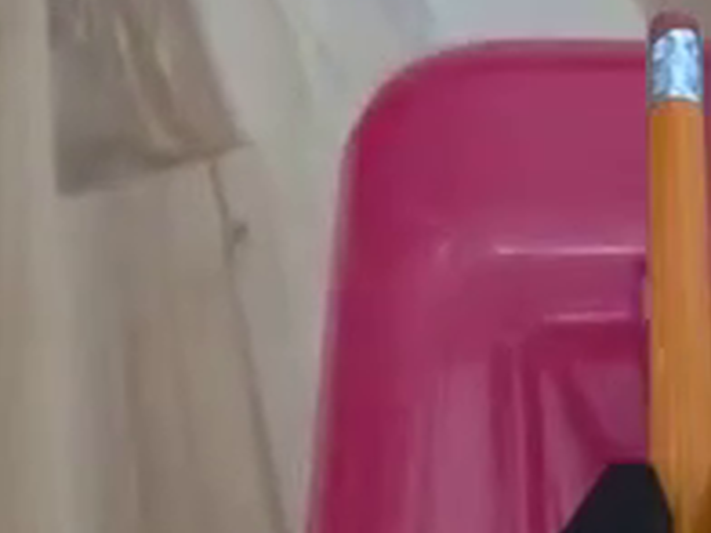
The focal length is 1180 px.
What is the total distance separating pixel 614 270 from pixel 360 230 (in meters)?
0.046

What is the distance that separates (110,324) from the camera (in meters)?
0.235

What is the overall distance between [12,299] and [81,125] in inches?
2.05

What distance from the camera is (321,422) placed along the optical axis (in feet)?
0.656

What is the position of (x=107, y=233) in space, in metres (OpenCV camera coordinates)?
(-0.050, -0.006, 0.253)

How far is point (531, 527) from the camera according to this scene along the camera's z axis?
18.2cm

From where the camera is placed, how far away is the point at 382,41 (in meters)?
0.284

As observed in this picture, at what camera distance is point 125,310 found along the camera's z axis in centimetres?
23.8

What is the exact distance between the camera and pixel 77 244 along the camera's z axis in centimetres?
25.2

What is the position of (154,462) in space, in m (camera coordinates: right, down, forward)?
(-0.034, 0.034, 0.211)

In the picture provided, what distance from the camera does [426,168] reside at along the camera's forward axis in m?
0.207

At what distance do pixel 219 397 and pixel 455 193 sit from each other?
0.056m

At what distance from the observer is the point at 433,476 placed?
0.193m

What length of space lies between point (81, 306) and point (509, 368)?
88 millimetres

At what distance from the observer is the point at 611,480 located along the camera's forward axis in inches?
3.82

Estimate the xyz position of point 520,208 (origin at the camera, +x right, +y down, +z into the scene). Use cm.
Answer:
(3.0, -1.0, 20.9)

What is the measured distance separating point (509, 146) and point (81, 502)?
95 millimetres
